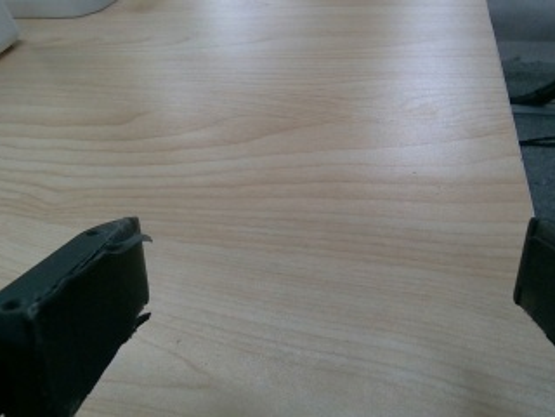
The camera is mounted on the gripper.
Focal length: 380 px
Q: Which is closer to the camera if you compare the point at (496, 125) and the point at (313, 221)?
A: The point at (313, 221)
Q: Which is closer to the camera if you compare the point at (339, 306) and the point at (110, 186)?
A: The point at (339, 306)
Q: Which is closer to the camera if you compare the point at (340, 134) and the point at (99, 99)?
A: The point at (340, 134)
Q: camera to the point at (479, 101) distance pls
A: 190 mm
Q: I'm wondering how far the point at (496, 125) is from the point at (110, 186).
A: 189 mm
